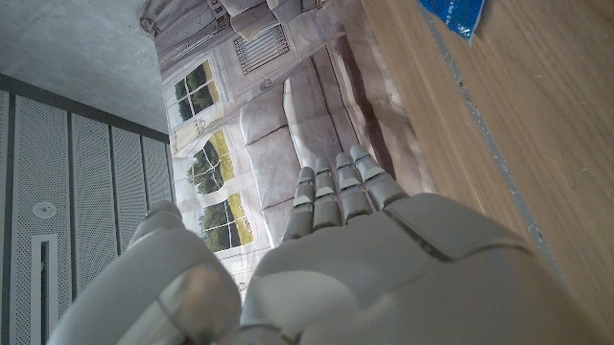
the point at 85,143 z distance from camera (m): 1.197
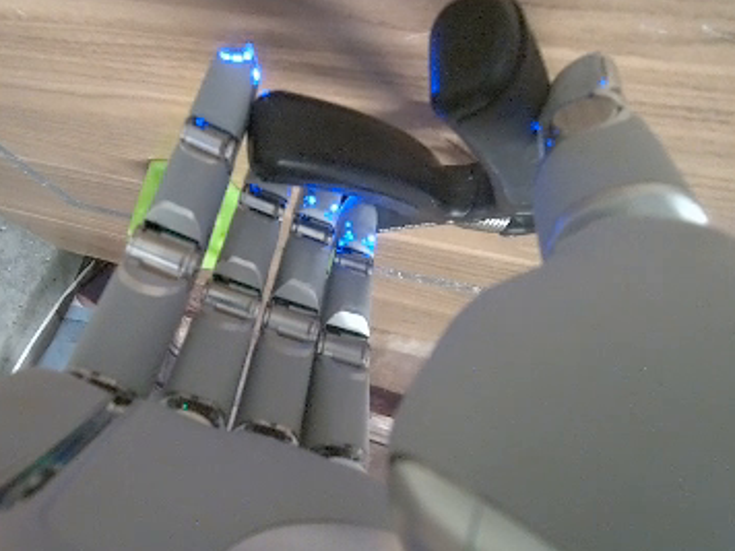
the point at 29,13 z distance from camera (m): 0.202
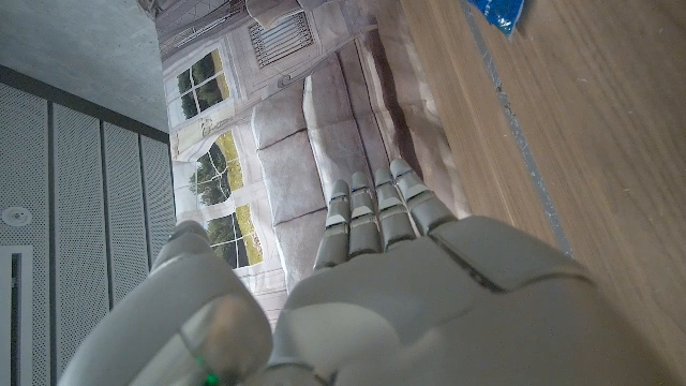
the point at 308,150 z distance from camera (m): 0.579
